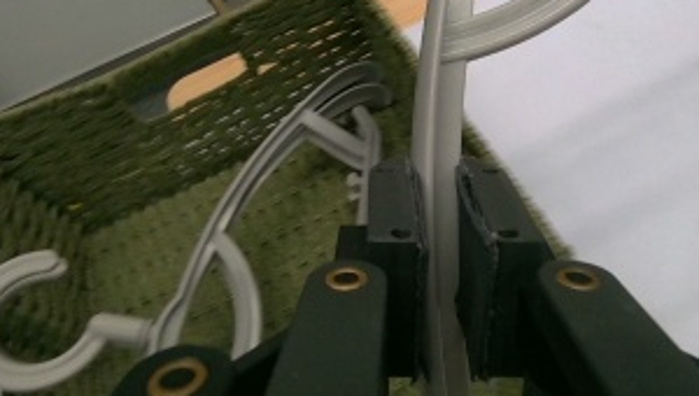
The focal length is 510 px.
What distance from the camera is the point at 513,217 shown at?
0.08m

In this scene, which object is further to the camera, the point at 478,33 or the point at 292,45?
the point at 292,45

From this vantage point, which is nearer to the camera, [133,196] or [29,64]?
[133,196]

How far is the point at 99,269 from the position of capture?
0.37 metres

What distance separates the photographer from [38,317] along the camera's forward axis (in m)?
0.30

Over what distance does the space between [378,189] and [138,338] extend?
208mm

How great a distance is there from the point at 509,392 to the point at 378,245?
22.4 centimetres

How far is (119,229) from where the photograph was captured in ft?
1.26

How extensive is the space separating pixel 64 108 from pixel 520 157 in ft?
0.97

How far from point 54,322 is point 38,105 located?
0.425 ft

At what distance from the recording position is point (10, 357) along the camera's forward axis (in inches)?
9.78

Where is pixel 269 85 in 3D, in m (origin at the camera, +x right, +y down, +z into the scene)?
(-0.056, -0.080, 0.356)

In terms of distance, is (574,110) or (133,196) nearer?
(574,110)

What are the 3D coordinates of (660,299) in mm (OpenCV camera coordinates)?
(174, 57, 273)

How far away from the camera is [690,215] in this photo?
0.959 ft

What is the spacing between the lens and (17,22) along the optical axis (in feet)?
4.01

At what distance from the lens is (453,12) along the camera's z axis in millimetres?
100
